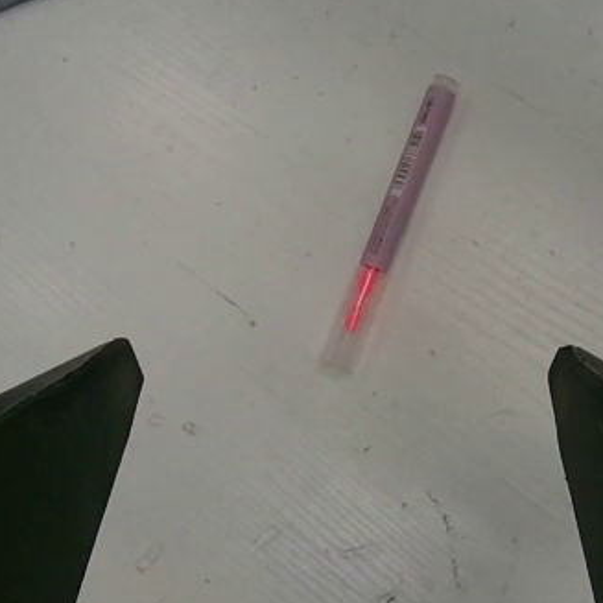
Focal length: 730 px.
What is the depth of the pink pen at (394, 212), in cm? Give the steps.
Actual size ≈ 12.2 cm
Edge pixels: (335, 367), (447, 78)
Size in pixels = sqrt((447 - 335)^2 + (367 - 78)^2) = 310 px
Distance = focal length * actual size / size in pixels = 730 * 12.2 / 310 = 28.7 cm
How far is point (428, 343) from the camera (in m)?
0.273
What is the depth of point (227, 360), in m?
0.287
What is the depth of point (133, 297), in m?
0.299
